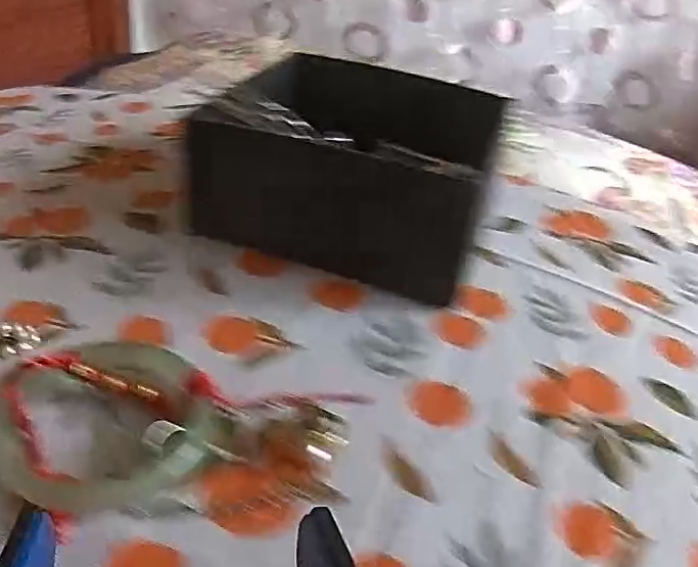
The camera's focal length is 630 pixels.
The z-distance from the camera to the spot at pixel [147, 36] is 89.2 inches.
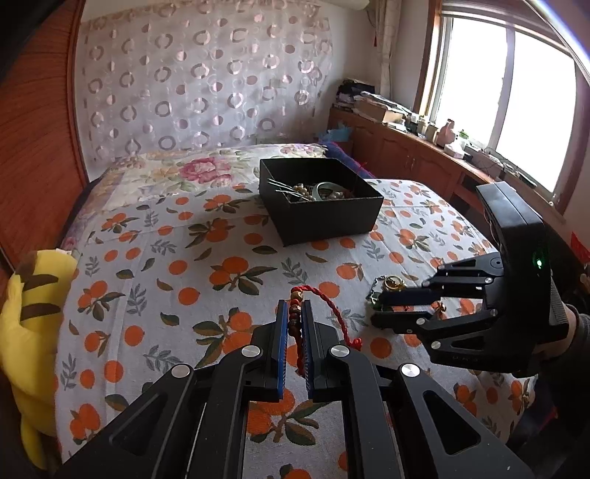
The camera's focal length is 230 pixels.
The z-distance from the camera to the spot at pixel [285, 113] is 73.2 inches.
